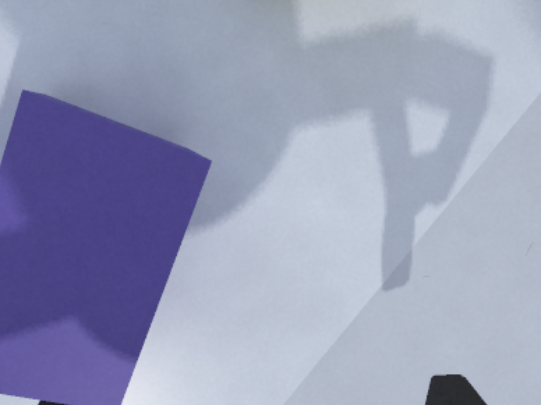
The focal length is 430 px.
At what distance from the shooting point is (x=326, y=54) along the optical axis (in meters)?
0.140

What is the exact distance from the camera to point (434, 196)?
16.6 cm

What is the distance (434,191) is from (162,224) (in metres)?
0.107

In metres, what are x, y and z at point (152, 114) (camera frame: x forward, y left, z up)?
(0.125, 0.035, 0.025)

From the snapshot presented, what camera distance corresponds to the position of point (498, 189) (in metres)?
0.176

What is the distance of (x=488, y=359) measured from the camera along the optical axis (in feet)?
0.639

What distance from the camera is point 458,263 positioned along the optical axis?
17.7 centimetres

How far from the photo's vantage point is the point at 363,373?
0.567ft

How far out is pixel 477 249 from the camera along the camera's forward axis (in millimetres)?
179

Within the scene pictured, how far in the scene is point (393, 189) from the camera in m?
0.159

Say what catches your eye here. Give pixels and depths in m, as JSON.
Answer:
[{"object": "block", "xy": [71, 256], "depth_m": 0.093}]

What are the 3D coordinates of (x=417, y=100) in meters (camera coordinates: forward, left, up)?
(0.155, -0.049, 0.034)
